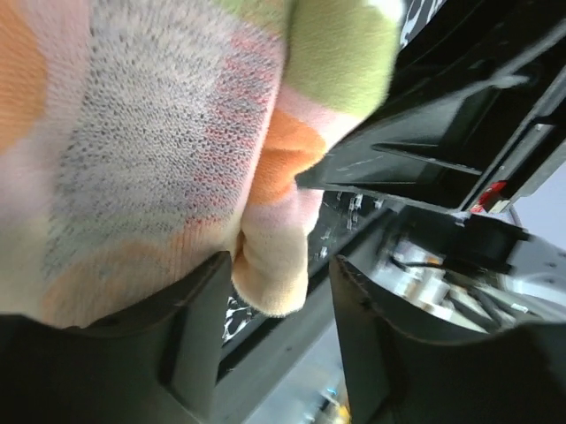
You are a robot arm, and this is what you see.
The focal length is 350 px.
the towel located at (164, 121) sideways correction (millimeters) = left 32
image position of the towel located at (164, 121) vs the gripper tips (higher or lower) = higher
